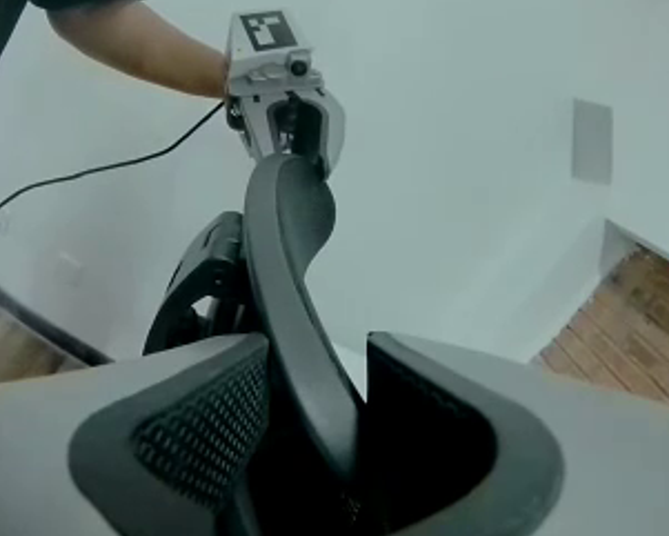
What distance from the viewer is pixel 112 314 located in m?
0.971

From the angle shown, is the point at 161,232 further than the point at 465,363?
Yes

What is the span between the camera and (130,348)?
1.040 meters

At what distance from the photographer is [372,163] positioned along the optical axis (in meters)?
0.805

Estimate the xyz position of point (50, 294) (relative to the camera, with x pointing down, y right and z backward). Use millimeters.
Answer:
(141, -932, -938)

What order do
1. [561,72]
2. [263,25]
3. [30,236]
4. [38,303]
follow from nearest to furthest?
[263,25] → [561,72] → [30,236] → [38,303]

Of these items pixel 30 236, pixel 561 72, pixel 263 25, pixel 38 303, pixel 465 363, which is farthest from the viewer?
pixel 38 303

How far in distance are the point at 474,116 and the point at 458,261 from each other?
41.7 cm

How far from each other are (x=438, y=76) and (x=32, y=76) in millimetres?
1080

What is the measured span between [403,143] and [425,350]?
0.769m

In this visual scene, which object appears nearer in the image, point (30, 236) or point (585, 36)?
point (585, 36)

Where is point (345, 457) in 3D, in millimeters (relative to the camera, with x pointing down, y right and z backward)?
(57, 3, -100)

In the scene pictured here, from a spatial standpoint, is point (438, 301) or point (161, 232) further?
point (438, 301)

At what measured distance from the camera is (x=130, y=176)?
2.496 ft

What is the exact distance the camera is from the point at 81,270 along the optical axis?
892mm

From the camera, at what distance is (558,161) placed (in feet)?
2.758

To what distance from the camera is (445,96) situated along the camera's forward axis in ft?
2.403

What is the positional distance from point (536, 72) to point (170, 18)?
0.948m

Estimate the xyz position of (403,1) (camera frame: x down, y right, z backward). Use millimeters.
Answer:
(-603, 168, -605)

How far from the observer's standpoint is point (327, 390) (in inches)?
4.28

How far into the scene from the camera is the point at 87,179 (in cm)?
75.5

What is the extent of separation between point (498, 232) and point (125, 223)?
1.054m

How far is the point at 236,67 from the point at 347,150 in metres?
0.519
